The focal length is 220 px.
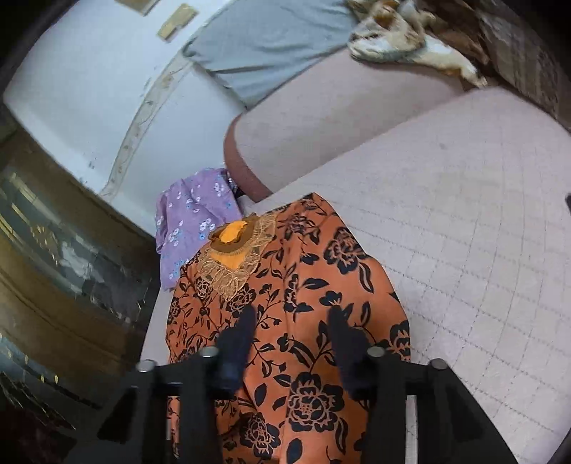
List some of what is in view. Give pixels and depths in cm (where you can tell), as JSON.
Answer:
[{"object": "white wall", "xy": [89, 71]}, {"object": "crumpled patterned cloth", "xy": [403, 46]}, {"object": "sofa backrest", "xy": [339, 118], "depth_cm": 44.7}, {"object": "grey cushion", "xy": [271, 46]}, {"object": "quilted sofa seat", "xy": [464, 250], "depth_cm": 19.5}, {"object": "purple flowered cloth", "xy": [192, 221], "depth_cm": 64.8}]

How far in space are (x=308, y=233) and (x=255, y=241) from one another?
16.4cm

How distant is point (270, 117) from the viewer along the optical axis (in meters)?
0.512

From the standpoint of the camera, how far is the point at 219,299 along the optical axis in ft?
1.405

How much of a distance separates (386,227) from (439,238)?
0.276 ft

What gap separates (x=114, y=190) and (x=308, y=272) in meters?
1.297

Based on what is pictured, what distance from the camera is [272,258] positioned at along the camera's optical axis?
1.265 feet

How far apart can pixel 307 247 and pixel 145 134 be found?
0.945 m

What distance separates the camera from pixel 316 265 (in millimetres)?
290

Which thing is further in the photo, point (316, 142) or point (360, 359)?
point (316, 142)

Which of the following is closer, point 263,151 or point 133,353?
point 263,151

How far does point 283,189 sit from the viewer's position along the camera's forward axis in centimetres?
57.9

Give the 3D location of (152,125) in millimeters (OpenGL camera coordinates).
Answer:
(-592, 533, -704)

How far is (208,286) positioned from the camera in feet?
1.586

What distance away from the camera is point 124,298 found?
90.8cm

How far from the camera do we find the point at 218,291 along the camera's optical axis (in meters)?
0.450

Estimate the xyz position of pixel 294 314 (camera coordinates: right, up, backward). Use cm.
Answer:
(0.7, -8.3, -26.5)

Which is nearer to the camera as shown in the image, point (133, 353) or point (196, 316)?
point (196, 316)
